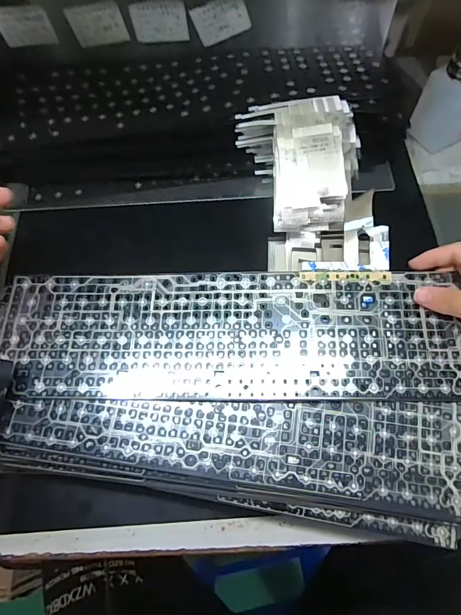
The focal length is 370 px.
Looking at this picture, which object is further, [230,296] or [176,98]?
[176,98]

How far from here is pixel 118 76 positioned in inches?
18.88

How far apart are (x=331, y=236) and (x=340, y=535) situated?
0.285m

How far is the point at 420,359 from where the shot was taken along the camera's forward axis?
1.024ft

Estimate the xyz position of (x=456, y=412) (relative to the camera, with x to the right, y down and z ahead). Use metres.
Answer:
(0.192, 0.090, 0.295)

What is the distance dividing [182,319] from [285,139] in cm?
20.6

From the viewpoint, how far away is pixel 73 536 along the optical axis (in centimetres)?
31.4

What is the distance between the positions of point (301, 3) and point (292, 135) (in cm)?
19.0

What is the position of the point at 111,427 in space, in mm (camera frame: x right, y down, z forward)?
(-99, 103, 317)

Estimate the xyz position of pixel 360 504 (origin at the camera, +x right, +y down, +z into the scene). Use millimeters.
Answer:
(103, 156, 275)

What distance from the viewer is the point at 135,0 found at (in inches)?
17.38

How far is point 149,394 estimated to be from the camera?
0.325 metres

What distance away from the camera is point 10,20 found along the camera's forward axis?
0.462m

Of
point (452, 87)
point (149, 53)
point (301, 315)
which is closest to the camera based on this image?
point (301, 315)

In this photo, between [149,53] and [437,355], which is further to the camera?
[149,53]

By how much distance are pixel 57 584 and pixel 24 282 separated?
1.424 feet

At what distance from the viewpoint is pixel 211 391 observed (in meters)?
0.319

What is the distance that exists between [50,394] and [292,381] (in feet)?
0.695

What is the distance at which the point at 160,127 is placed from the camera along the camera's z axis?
438 mm

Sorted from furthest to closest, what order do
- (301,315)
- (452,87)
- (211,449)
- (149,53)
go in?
(149,53)
(452,87)
(301,315)
(211,449)

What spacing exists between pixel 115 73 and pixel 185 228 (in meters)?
0.211

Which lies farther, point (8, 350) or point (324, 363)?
point (8, 350)

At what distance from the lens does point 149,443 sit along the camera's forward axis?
30.7 centimetres
